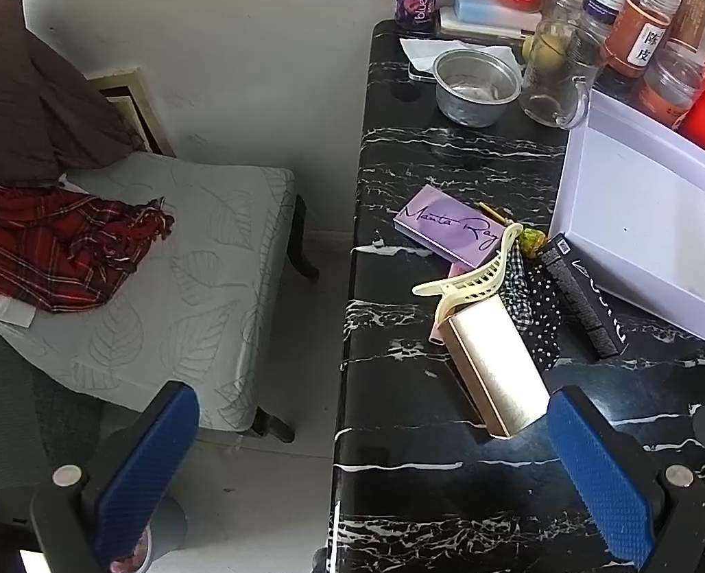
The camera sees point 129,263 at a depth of 672 millimetres.
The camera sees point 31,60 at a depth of 463 millimetres.
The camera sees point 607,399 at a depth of 312 millimetres.
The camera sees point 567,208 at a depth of 339 millimetres.
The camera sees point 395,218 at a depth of 369 millimetres.
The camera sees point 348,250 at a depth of 1179 millimetres.
